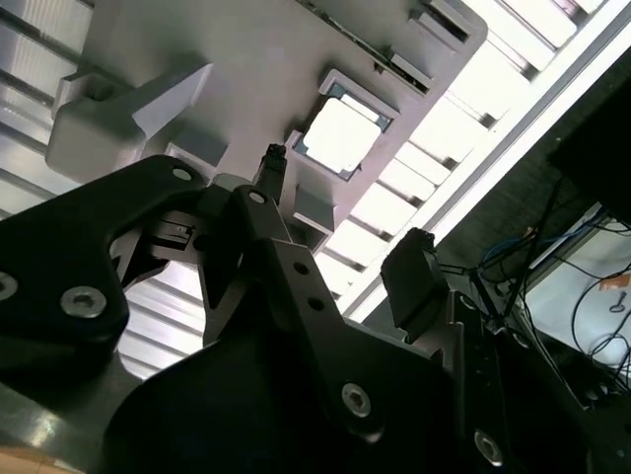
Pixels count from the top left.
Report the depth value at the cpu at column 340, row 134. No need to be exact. Around 27 centimeters
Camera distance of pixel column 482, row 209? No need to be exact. Around 128 centimeters
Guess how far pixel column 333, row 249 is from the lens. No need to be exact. Around 35 centimeters
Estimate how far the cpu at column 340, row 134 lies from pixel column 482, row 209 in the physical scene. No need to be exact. Around 115 centimeters
